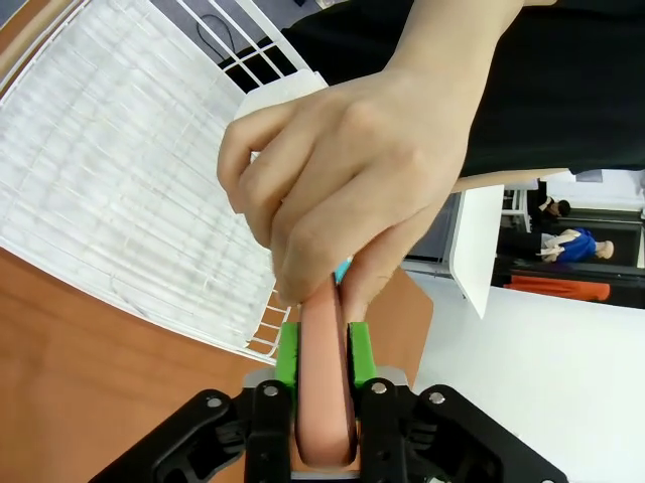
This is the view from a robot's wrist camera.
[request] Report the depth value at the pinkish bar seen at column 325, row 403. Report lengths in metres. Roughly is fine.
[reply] 0.10
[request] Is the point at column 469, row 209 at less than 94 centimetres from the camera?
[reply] no
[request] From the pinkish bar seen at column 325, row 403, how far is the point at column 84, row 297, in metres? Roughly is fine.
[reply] 0.33
